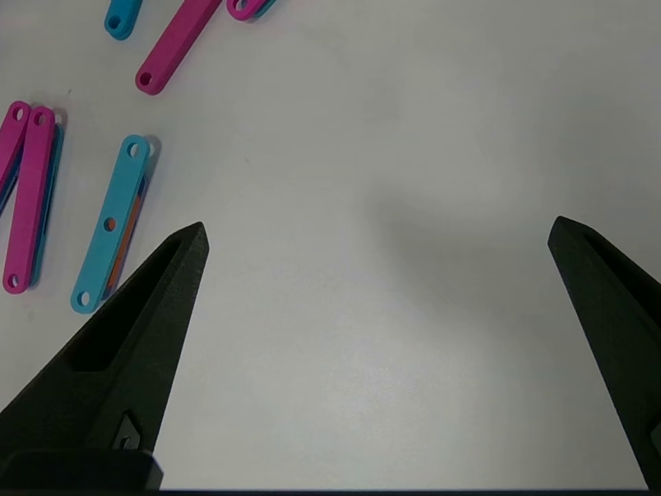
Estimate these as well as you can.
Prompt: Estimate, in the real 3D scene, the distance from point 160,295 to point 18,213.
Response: 28.2 cm

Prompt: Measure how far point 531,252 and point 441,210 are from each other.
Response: 5.1 cm

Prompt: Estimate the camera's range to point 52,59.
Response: 33.0 cm

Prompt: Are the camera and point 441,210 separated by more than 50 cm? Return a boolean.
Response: False

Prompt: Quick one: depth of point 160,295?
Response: 9.5 cm

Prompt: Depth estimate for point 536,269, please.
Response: 22.6 cm

